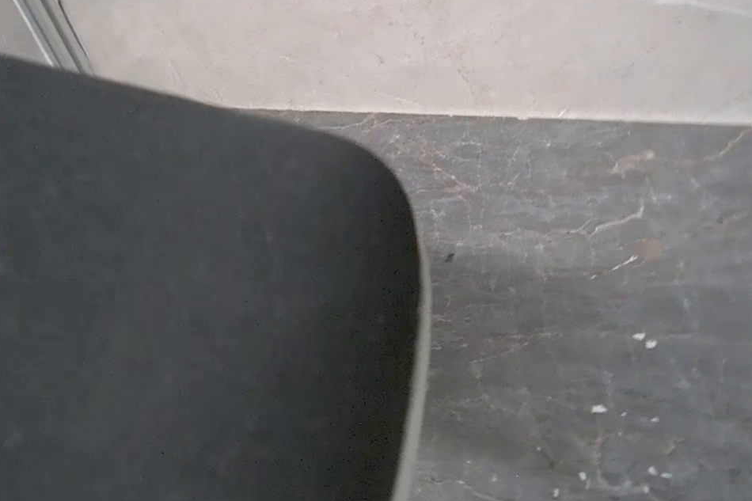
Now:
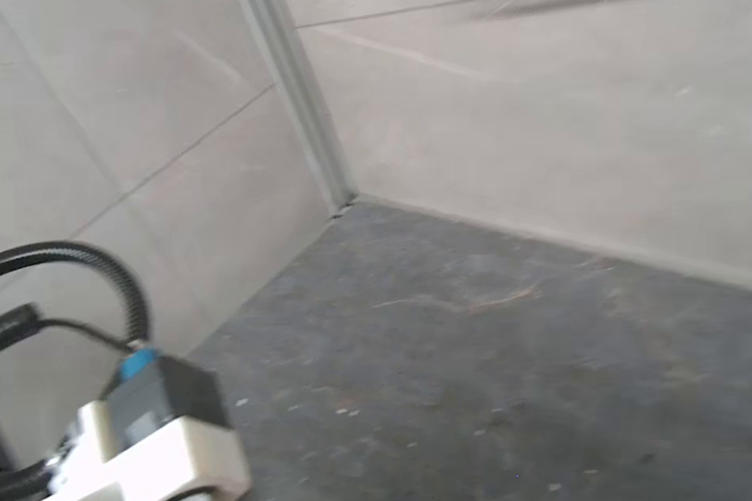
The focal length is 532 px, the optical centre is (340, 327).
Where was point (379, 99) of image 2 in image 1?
out of view
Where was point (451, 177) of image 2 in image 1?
[219, 60]
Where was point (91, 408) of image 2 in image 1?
moved
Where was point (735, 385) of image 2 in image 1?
[507, 186]
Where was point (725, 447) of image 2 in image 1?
[509, 232]
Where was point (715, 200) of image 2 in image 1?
[467, 35]
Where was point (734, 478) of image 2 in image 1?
[521, 252]
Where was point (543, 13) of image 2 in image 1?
out of view
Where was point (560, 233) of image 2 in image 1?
[337, 105]
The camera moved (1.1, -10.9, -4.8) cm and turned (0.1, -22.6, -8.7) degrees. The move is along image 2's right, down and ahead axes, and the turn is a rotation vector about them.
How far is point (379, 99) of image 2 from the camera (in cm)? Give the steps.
Match in image 1: out of view, so can't triangulate
Estimated depth ≈ 65.4 cm
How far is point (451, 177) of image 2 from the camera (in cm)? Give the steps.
Match in image 1: (219, 60)
Lens distortion: small, but non-square pixels can throw off triangulation
Estimated depth ≈ 64.5 cm
